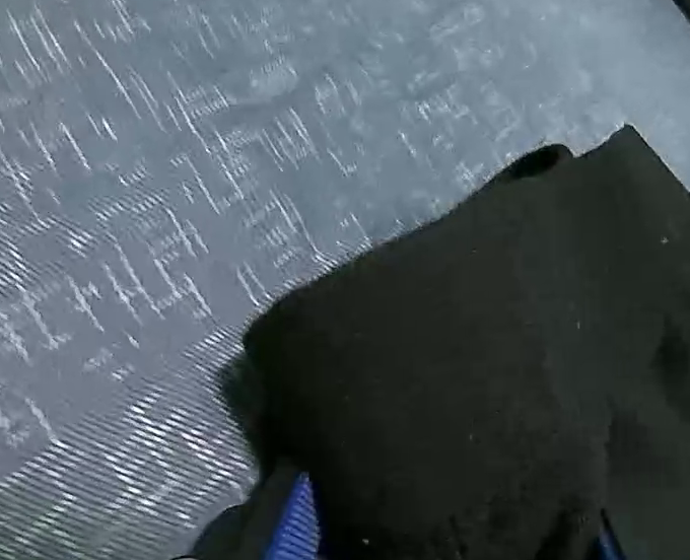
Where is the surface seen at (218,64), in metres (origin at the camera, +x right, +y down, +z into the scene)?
(-0.037, -0.060, 0.168)

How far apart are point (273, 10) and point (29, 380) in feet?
0.478

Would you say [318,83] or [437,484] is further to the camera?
[318,83]

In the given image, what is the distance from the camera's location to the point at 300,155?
16.8cm

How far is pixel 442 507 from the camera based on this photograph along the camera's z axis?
10.6 centimetres

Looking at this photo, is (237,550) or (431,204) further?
(431,204)

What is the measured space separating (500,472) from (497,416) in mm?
11

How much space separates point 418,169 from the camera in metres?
0.194

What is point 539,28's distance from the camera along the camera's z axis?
337 millimetres

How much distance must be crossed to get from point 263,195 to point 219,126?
0.075 ft

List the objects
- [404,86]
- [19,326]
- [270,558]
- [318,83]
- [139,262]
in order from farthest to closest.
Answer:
[404,86], [318,83], [139,262], [19,326], [270,558]

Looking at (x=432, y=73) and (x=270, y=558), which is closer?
(x=270, y=558)

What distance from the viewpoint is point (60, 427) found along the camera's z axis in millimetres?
101

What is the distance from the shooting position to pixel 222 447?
0.117 meters

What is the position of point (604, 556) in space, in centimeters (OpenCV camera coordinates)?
(3.9, 4.3, 8.4)

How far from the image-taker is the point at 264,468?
11.9 cm

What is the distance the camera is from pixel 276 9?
196 mm

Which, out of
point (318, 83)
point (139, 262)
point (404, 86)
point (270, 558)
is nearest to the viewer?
point (270, 558)

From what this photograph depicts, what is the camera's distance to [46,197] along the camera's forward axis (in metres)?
0.120

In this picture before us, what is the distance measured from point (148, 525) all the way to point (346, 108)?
0.135 meters

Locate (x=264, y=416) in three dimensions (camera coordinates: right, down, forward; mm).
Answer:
(-17, 28, 125)

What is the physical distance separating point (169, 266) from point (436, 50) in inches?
6.54

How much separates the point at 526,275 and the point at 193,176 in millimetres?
81
